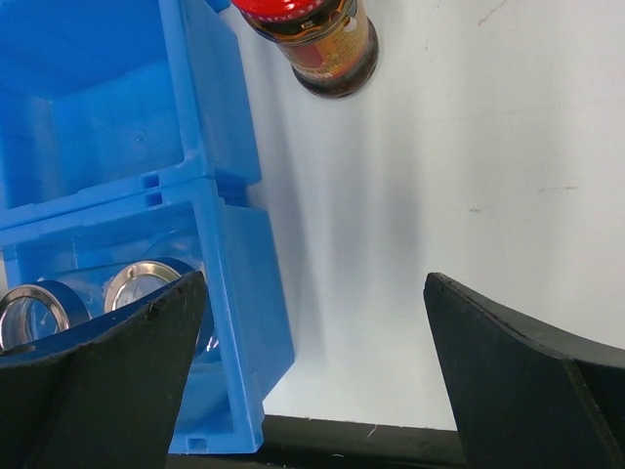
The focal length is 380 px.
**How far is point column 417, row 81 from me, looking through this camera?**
0.282 m.

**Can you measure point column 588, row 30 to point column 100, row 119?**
0.402 m.

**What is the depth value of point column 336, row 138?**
0.299 m.

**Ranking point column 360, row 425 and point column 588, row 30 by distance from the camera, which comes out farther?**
Point column 360, row 425.

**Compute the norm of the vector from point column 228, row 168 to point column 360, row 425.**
0.223 m.

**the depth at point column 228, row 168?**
0.257 m.

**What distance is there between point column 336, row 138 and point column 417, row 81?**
0.072 m.

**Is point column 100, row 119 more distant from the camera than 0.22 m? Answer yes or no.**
Yes.

